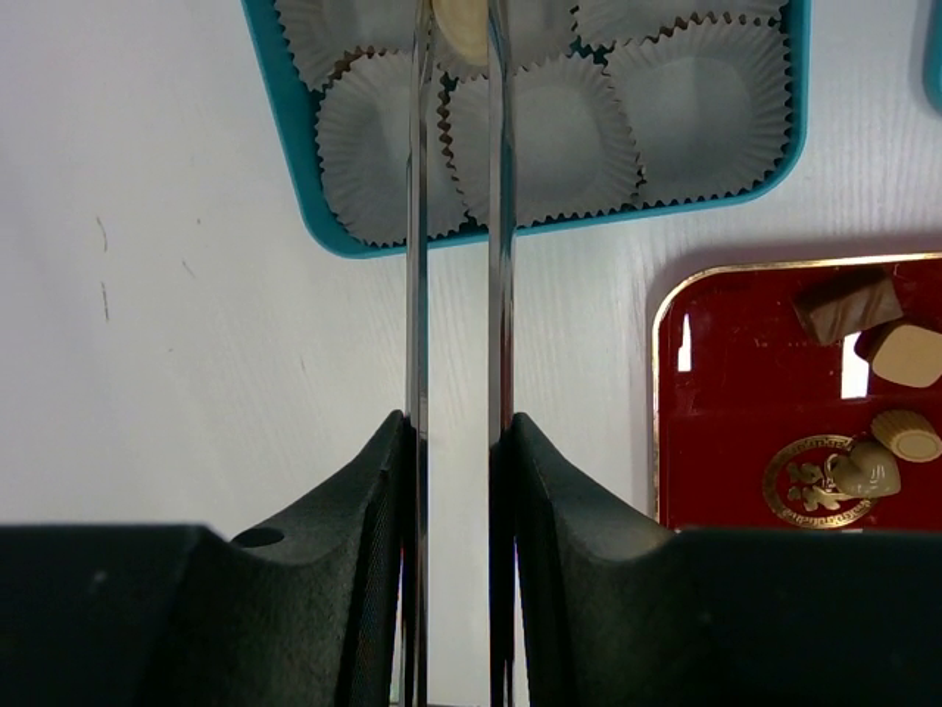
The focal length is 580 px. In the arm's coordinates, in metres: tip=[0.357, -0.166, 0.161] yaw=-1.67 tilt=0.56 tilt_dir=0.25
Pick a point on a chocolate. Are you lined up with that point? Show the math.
Chocolate: pixel (851, 302)
Going straight down, the gripper lands at: (523, 293)
Error right in the image: about 0.138 m
Error up in the image: about 0.009 m
Image right, in the arm's axes = (cos(yaw), sin(yaw)) = (cos(-1.67), sin(-1.67)) = (-0.099, -0.995)
Image up, in the arm's axes = (-sin(yaw), cos(yaw)) = (0.995, -0.099)
Move = error right * image right + error up * image up = 0.138 * (-0.099, -0.995) + 0.009 * (0.995, -0.099) = (-0.005, -0.138) m
Goal = tip + move = (0.357, -0.166) + (-0.005, -0.138) = (0.352, -0.304) m
Length of the move = sqrt((-0.005)^2 + (-0.138)^2) = 0.138 m
Lined up (within 0.02 m)? 0.138 >= 0.02, so no
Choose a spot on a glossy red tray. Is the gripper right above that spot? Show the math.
Glossy red tray: pixel (757, 404)
Going straight down, the gripper lands at: (523, 293)
Error right in the image: about 0.115 m
Error up in the image: about -0.048 m
Image right, in the arm's axes = (cos(yaw), sin(yaw)) = (cos(-1.67), sin(-1.67)) = (-0.099, -0.995)
Image up, in the arm's axes = (-sin(yaw), cos(yaw)) = (0.995, -0.099)
Move = error right * image right + error up * image up = 0.115 * (-0.099, -0.995) + (-0.048) * (0.995, -0.099) = (-0.059, -0.110) m
Goal = tip + move = (0.357, -0.166) + (-0.059, -0.110) = (0.298, -0.276) m
Length of the move = sqrt((-0.059)^2 + (-0.110)^2) = 0.125 m
Lined up (within 0.02 m)? 0.125 >= 0.02, so no
